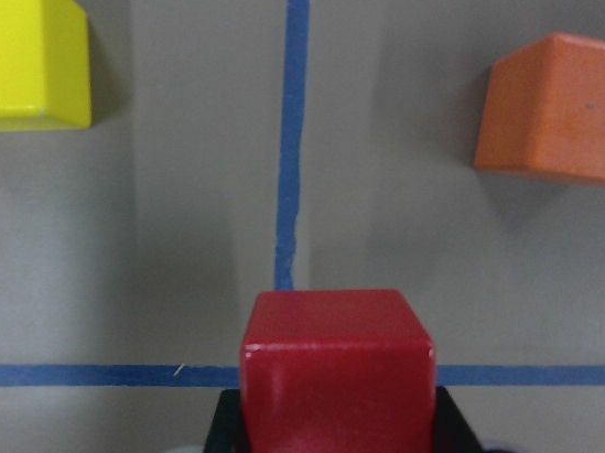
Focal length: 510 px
Quick one: depth of the red block near (338, 363), in cm?
=> 13.0cm
Compute the up-down displacement of the red block near (338, 363) from the gripper's pointing axis in the gripper's own frame. Answer in cm.
=> Up: 2.7cm
